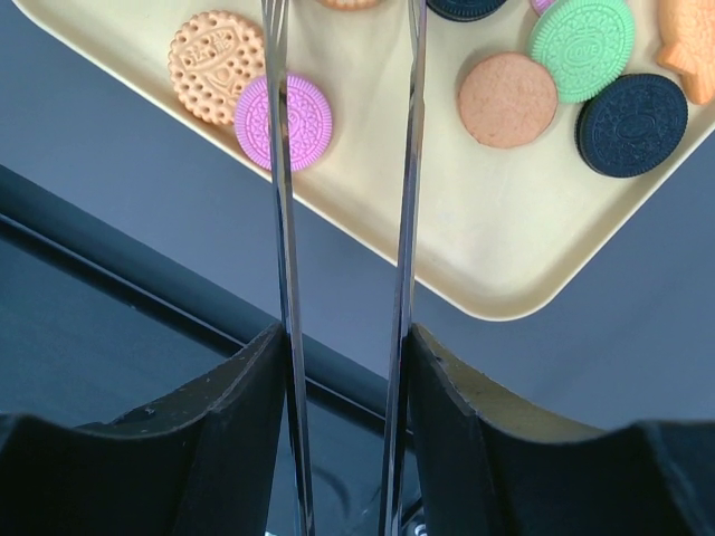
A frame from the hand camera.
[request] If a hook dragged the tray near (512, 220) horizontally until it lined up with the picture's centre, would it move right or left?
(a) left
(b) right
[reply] (a) left
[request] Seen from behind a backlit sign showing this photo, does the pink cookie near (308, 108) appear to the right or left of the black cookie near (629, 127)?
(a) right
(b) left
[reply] (a) right
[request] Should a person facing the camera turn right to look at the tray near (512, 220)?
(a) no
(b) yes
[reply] (a) no
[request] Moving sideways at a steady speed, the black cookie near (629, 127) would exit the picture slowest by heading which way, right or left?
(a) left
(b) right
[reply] (a) left
